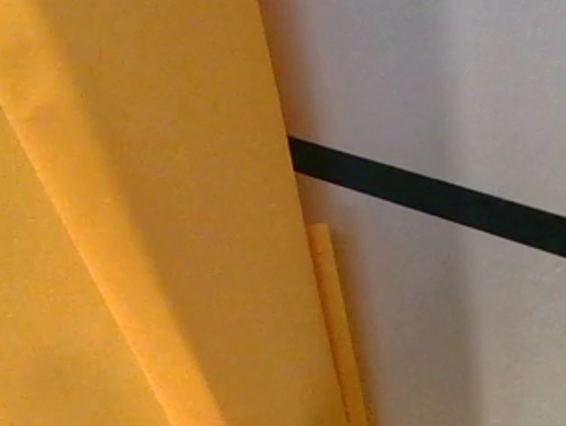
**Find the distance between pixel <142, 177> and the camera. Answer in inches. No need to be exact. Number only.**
4

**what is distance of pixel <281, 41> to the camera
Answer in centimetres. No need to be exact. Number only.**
9

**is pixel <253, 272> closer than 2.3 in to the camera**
No

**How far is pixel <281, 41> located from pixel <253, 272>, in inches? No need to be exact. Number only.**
1

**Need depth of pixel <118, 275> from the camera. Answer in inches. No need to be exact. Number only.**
4

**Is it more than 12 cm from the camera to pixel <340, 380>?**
No

